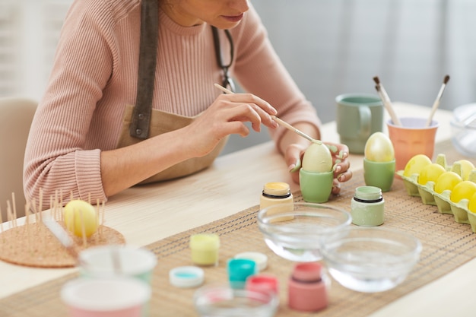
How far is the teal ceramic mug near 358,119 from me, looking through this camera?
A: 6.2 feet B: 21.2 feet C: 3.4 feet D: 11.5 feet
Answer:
A: 6.2 feet
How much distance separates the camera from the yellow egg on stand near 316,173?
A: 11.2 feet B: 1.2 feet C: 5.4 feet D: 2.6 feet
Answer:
C: 5.4 feet
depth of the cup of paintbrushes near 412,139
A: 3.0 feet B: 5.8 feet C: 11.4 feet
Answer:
B: 5.8 feet
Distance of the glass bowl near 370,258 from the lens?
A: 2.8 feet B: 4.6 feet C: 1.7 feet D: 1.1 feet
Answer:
B: 4.6 feet
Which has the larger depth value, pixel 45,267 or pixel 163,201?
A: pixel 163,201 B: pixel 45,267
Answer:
A: pixel 163,201
